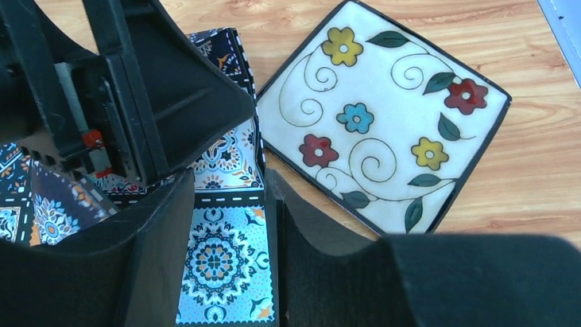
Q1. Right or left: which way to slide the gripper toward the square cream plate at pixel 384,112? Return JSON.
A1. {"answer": "right"}

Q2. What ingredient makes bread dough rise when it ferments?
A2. Yeast.

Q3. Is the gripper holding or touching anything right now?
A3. Its black fingers are over a blue patterned item, but it isn't clear whether they are touching it.

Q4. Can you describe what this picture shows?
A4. A black gripper reaches over a blue ornately patterned item on a light wooden surface, beside a white square piece decorated with colorful flowers and curling vines.

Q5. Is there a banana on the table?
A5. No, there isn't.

